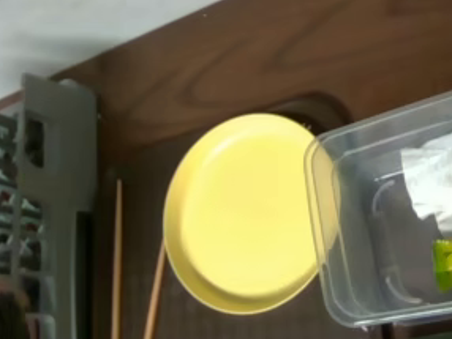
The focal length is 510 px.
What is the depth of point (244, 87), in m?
0.541
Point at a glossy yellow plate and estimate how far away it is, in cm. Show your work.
Location: (237, 232)
Opposite edges: (236, 119), (243, 313)
Apparent size = sqrt((243 - 236)**2 + (313 - 119)**2) = 194 px
Physical size ~ 18.7 cm
Depth = focal length * physical size / apparent size = 510 * 18.7 / 194 = 49.2 cm
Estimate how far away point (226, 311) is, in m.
0.458
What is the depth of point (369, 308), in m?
0.352
